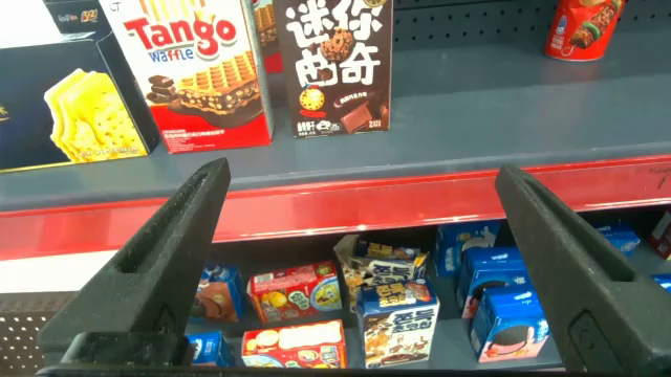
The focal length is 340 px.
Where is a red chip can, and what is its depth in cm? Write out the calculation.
Pixel: (585, 17)
Edges: (555, 18), (610, 35)
Span in pixels = sqrt((610 - 555)**2 + (35 - 18)**2) = 58 px
Real span ~ 6.3 cm
Distance from the camera = focal length * real span / span in pixels = 340 * 6.3 / 58 = 36.9 cm
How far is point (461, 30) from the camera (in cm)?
46.7
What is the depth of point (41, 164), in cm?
31.4
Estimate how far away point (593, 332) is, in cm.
7.9
